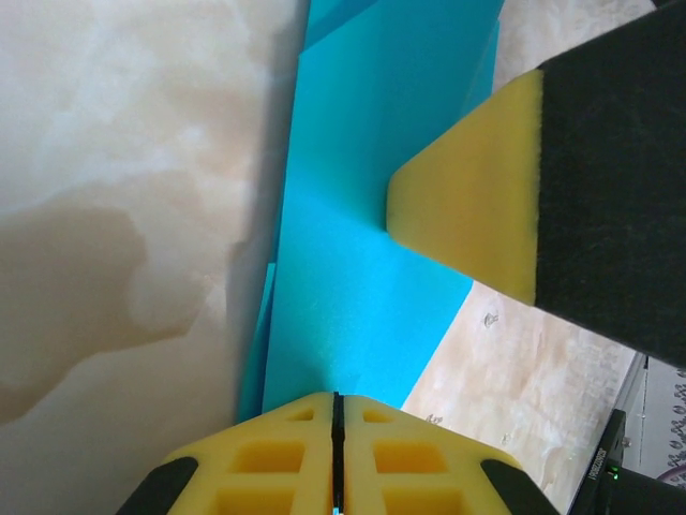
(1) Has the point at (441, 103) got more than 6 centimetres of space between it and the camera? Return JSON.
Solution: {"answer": true}
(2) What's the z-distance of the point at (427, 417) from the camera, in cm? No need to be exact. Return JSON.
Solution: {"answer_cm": 15}
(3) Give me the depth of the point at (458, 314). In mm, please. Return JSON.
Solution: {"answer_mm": 157}
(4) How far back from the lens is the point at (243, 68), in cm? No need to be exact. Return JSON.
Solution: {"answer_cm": 8}
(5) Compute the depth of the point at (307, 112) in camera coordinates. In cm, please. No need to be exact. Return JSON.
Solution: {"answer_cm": 9}
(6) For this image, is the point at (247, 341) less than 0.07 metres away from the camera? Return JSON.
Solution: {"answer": false}
